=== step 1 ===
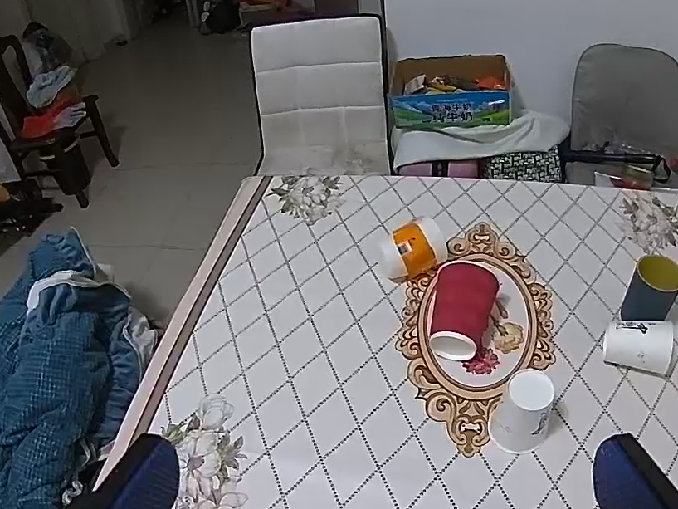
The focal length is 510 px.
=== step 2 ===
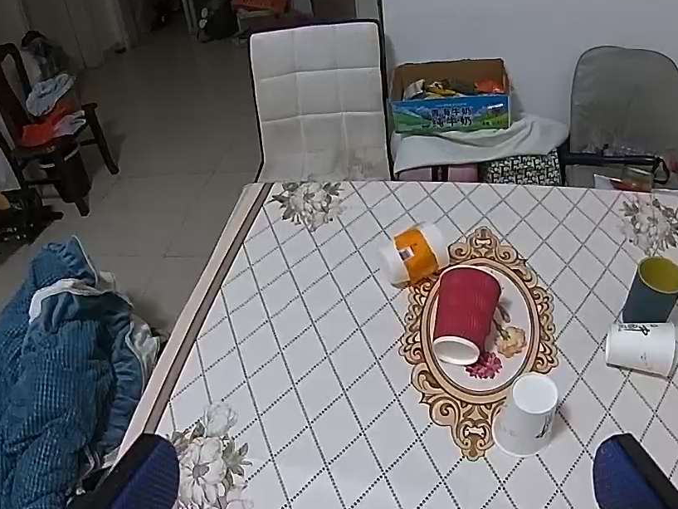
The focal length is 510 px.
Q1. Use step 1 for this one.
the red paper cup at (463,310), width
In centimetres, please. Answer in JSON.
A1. {"estimate_cm": 8.1}

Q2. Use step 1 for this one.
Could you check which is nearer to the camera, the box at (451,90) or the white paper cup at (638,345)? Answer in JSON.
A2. {"estimate": "white paper cup"}

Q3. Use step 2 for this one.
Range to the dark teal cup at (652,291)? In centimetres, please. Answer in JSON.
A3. {"estimate_cm": 61.3}

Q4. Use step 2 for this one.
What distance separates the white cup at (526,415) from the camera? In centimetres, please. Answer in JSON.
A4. {"estimate_cm": 53.0}

